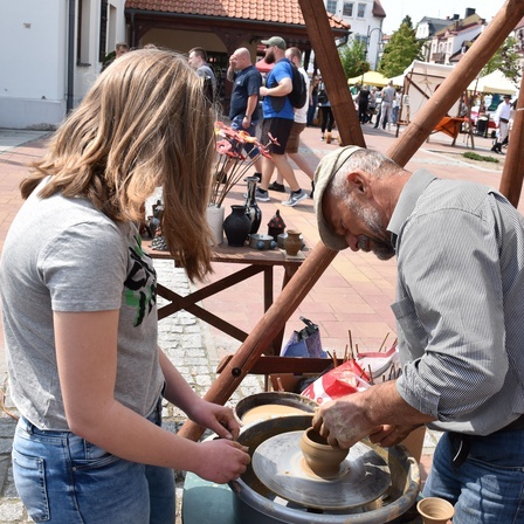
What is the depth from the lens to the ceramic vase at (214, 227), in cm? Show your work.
Edges: (215, 205), (214, 245)
Physical size across the view ≈ 21.6 cm
Size in pixels = √((215 - 214)² + (245 - 205)²) = 40 px
Focal length ≈ 680 px
Distance = focal length × physical size / size in pixels = 680 × 21.6 / 40 = 367.2 cm
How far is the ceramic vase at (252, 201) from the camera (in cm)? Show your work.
Edges: (249, 176), (256, 233)
Physical size across the view ≈ 32.7 cm
Size in pixels = √((256 - 249)² + (233 - 176)²) = 57 px
Distance = focal length × physical size / size in pixels = 680 × 32.7 / 57 = 390.1 cm
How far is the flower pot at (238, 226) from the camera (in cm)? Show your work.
Edges: (236, 204), (236, 247)
Physical size across the view ≈ 23.2 cm
Size in pixels = 247 - 204 = 43 px
Distance = focal length × physical size / size in pixels = 680 × 23.2 / 43 = 366.9 cm
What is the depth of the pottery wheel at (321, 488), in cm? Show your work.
Edges: (253, 451), (387, 489)
Physical size across the view ≈ 37.2 cm
Size in pixels = √((387 - 253)² + (489 - 451)²) = 139 px
Distance = focal length × physical size / size in pixels = 680 × 37.2 / 139 = 182.0 cm
